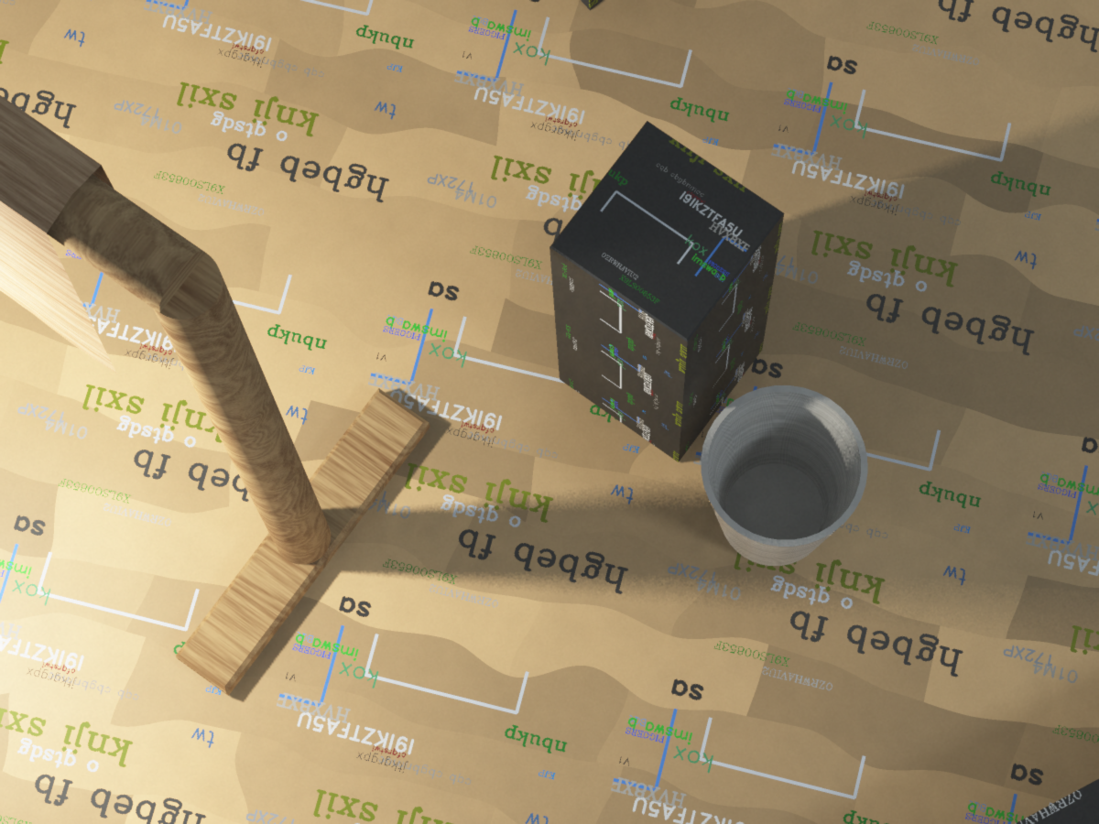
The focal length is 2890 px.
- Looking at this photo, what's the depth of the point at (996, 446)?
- 1.38 meters
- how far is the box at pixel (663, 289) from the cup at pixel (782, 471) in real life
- 0.21 meters
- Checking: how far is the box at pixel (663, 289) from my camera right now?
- 1.20 meters
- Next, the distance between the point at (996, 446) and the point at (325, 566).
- 0.33 meters
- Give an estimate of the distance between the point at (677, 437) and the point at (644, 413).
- 0.02 meters
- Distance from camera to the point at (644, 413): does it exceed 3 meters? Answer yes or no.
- no
